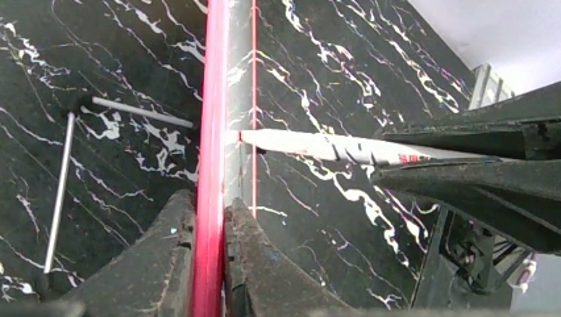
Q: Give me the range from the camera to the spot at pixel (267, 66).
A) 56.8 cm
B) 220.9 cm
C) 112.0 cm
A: A
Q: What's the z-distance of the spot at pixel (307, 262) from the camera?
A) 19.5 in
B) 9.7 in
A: A
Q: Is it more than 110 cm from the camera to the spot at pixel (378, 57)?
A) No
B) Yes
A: A
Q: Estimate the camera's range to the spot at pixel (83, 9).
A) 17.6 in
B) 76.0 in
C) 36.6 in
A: A
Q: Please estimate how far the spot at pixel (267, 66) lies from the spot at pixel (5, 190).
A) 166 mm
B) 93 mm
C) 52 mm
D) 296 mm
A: D
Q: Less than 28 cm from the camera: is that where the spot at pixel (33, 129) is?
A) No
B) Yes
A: A
